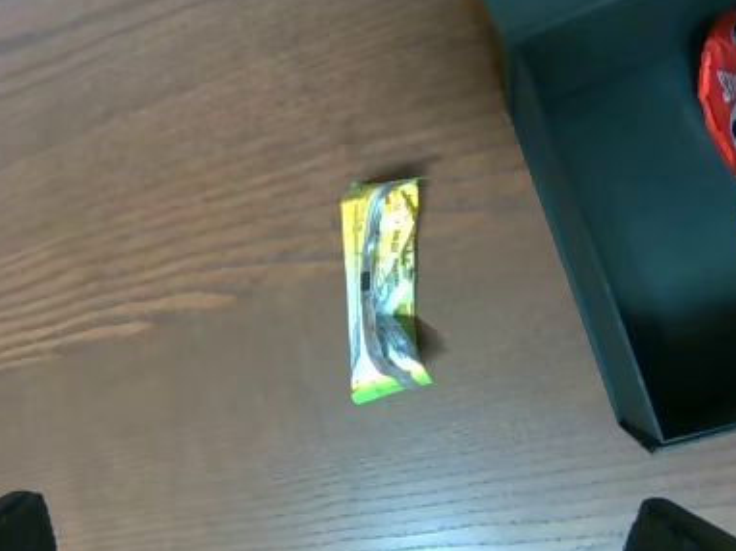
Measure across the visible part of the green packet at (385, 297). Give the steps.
Real size ≈ 11.2 cm
Endpoints: (379, 183), (391, 391)
Size in pixels = √((391 − 379)² + (391 − 183)²) = 208 px
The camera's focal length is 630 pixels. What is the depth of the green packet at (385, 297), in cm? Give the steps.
Distance = focal length × real size ÷ size in pixels = 630 × 11.2 ÷ 208 = 33.9 cm
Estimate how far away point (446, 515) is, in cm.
34.4
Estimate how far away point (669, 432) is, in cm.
26.4
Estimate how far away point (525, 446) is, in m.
0.334
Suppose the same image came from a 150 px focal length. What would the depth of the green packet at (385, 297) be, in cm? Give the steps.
Distance = focal length × real size ÷ size in pixels = 150 × 11.2 ÷ 208 = 8.1 cm
